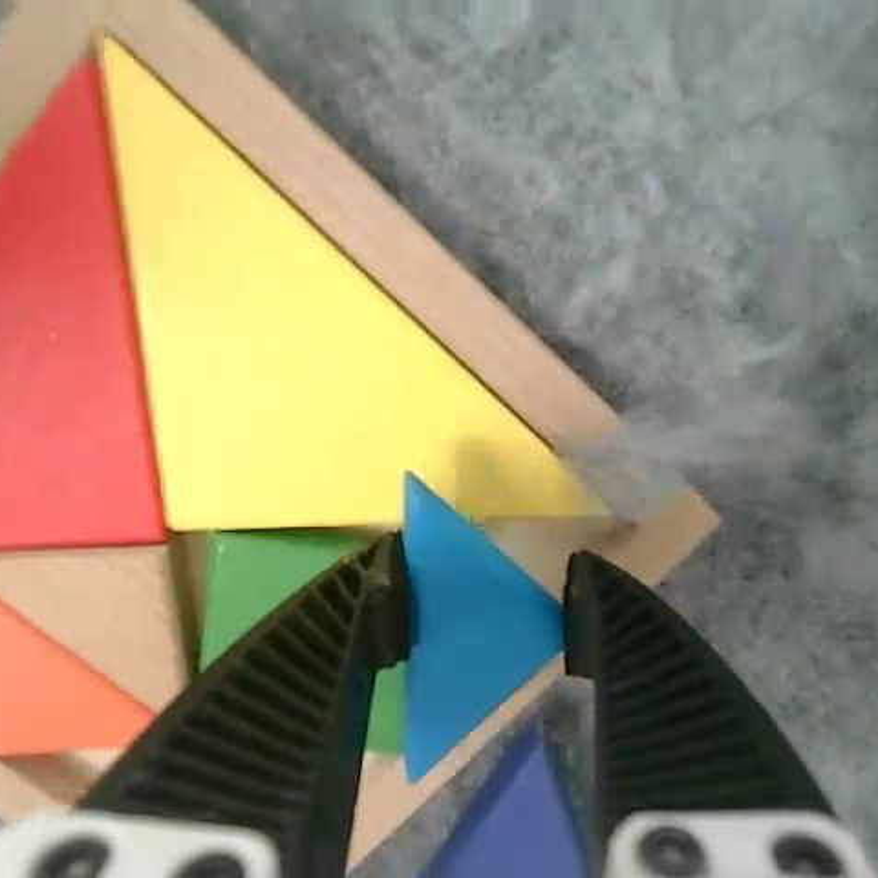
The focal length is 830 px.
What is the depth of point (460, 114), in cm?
12.3
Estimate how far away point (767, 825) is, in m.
0.076
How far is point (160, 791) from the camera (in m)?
0.080
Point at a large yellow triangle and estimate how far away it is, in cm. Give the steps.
Pixel: (284, 348)
Edges: (161, 483), (360, 269)
Size in pixels = √((360 − 161)² + (483 − 269)²) = 292 px
True size ≈ 4.4 cm
Depth = focal length × true size ÷ size in pixels = 830 × 4.4 ÷ 292 = 12.5 cm
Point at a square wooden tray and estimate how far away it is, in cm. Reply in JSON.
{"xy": [432, 297], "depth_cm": 12.2}
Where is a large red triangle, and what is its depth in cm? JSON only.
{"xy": [28, 368], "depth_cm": 12.1}
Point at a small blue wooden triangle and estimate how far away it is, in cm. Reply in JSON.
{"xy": [458, 642], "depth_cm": 11.9}
